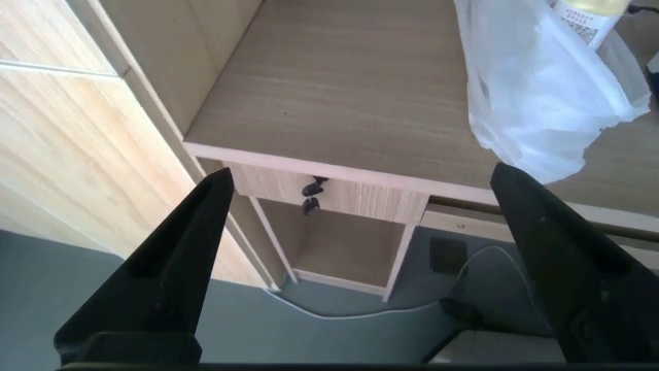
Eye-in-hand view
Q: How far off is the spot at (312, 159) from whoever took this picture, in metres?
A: About 0.393 metres from the camera.
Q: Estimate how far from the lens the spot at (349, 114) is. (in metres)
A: Close to 0.422 metres.
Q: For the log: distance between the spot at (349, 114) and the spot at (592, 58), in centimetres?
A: Roughly 24.4 centimetres in a straight line.
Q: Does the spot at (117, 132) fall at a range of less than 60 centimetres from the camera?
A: Yes
